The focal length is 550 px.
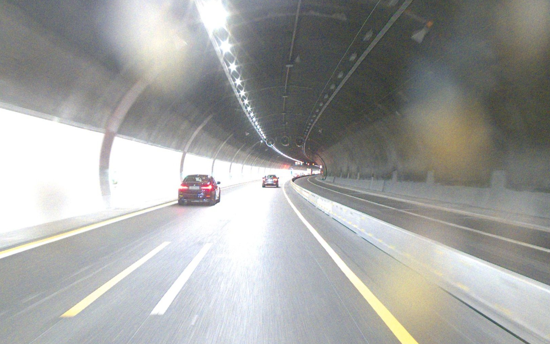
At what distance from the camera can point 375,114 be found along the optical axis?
4061 centimetres

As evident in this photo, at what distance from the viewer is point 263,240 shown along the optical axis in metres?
13.0

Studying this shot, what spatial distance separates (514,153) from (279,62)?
16264 millimetres

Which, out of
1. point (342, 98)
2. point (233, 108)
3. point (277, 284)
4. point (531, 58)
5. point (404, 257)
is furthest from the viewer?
point (233, 108)

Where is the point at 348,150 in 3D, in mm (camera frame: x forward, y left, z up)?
(67372, -8953, 2544)

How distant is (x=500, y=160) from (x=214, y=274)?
18447 mm

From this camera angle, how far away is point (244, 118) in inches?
2255

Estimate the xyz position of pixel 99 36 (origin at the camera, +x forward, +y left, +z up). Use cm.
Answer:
(1644, 526, 386)

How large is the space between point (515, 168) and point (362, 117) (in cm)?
2380

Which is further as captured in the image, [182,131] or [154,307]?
[182,131]

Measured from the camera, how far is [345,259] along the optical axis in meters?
9.95

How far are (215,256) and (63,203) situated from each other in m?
9.85

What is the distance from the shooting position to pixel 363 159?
59103 mm

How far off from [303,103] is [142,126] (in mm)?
28055

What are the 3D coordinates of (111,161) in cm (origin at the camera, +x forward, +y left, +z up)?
(2418, 720, 46)

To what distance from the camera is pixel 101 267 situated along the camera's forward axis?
29.5 ft

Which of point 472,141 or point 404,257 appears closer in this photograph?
point 404,257

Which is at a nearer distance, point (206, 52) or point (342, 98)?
point (206, 52)

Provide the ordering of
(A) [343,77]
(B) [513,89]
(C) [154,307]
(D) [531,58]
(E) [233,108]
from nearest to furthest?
(C) [154,307] < (D) [531,58] < (B) [513,89] < (A) [343,77] < (E) [233,108]

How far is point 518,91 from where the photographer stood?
65.6ft

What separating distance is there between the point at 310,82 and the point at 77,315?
3629cm

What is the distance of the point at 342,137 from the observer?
209 feet

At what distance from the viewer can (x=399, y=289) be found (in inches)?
290
